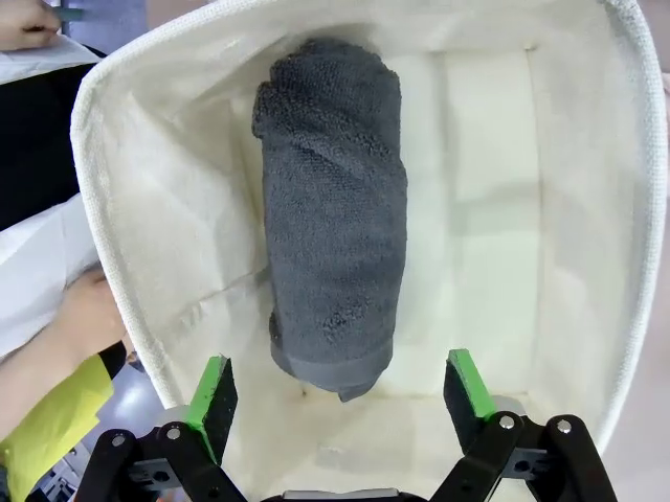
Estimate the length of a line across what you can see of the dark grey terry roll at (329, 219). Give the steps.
Physical span ≈ 7.4 cm
Edge pixels: (265, 224), (405, 214)
Apparent span = √((405 − 265)² + (224 − 214)²) = 140 px
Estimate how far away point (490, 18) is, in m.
0.146
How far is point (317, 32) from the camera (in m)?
0.155
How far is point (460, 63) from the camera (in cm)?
20.0
